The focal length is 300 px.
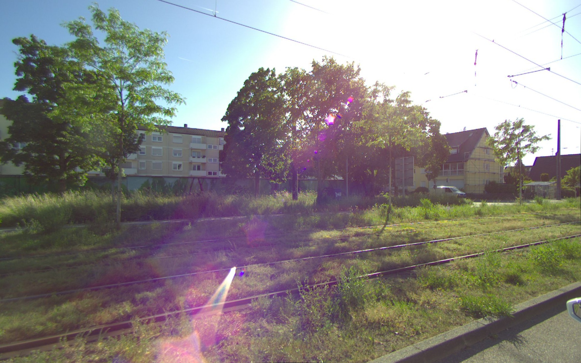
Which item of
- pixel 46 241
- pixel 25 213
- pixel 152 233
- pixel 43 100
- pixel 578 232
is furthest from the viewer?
pixel 43 100

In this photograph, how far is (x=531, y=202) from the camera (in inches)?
830

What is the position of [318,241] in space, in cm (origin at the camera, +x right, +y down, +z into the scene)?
(68, 144, 778)

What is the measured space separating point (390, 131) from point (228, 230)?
8.88 m

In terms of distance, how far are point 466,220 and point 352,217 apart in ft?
15.9

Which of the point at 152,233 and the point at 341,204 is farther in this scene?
the point at 341,204

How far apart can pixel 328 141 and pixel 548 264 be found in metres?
16.6

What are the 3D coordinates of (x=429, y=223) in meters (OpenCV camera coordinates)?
(5.20, 1.46, 11.33)

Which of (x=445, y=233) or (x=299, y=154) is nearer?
(x=445, y=233)

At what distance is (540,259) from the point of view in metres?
5.49

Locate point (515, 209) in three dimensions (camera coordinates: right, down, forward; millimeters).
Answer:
(13742, 1513, 18358)

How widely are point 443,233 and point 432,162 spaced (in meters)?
30.0

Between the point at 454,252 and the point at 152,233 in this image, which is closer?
the point at 454,252

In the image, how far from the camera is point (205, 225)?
10407 mm

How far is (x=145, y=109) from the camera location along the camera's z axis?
8.27 meters

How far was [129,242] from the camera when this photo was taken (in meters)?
7.90

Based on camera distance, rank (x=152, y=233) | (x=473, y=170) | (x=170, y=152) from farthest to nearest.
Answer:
(x=170, y=152) > (x=473, y=170) > (x=152, y=233)

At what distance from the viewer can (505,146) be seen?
2050cm

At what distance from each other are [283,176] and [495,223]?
19.0 m

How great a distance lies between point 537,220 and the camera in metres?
12.4

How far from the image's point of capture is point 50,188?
73.8 ft

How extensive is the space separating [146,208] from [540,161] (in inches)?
3603

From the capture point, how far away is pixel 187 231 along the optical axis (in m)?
9.40
